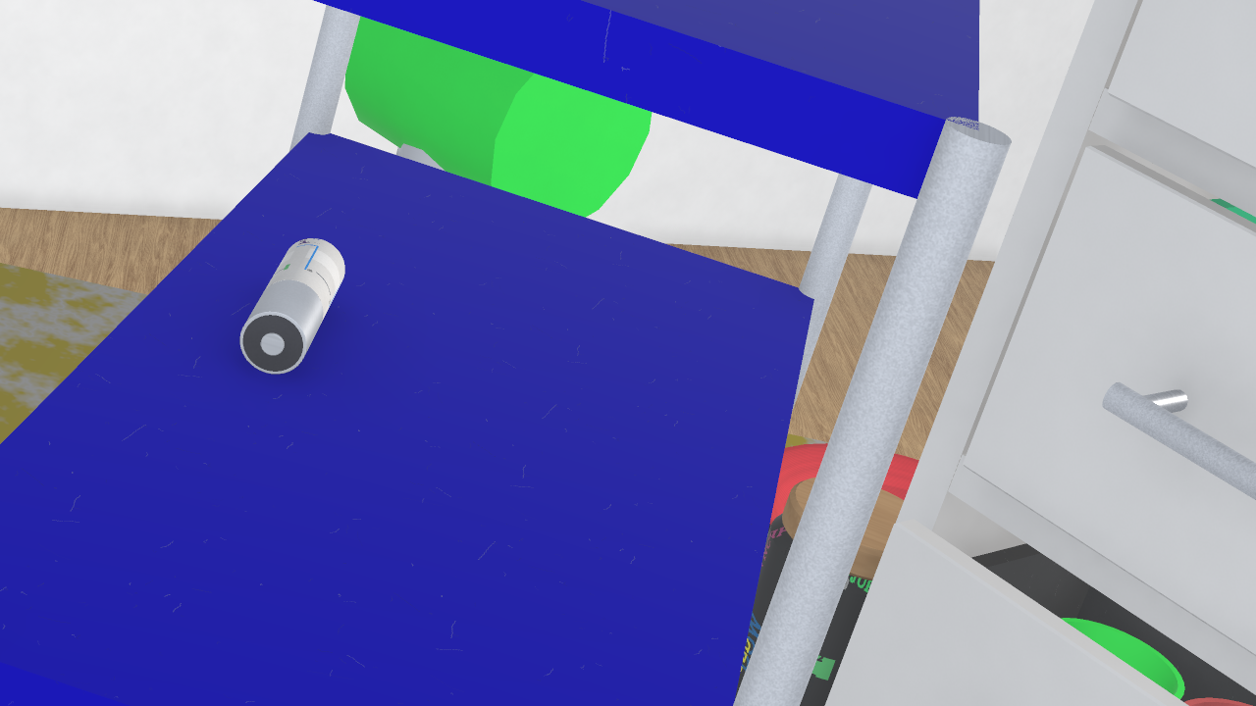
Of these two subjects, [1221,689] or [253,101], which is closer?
[1221,689]

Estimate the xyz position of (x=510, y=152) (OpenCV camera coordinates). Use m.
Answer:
(-0.053, -0.091, 1.089)

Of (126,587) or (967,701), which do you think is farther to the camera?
(967,701)

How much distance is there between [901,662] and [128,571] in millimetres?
395

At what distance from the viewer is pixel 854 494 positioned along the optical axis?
1.682 feet

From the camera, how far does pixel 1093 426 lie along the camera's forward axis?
89.9cm

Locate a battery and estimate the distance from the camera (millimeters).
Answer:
(292,306), 749 millimeters

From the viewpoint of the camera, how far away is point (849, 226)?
94.4cm

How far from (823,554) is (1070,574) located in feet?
1.770

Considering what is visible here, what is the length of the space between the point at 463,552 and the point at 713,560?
84 millimetres

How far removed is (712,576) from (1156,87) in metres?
0.280

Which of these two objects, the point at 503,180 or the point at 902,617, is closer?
the point at 902,617

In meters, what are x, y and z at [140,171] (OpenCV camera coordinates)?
(-0.722, -0.270, 3.551)

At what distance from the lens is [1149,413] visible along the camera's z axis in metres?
0.842

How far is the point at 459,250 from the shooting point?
2.925ft

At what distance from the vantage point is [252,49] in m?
3.549

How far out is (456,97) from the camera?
3.592 feet

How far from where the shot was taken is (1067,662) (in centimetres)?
87.7
